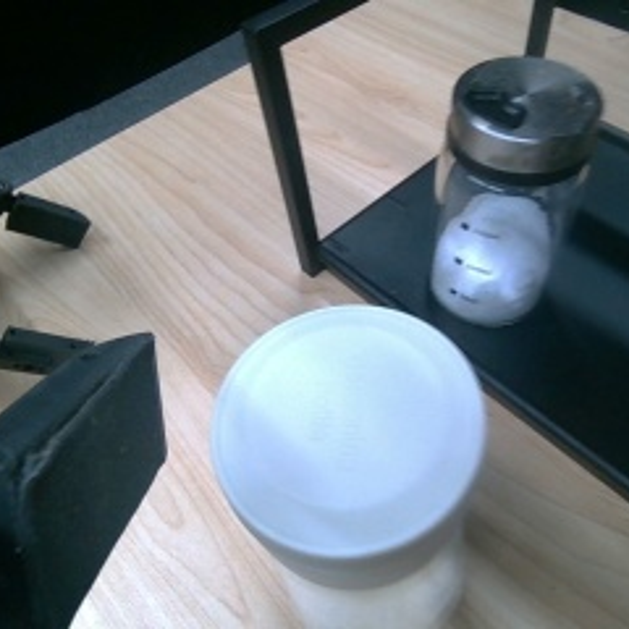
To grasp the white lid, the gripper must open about 52 millimetres.
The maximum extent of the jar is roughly 114 millimetres.
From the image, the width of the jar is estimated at 54 millimetres.
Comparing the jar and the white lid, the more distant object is the jar.
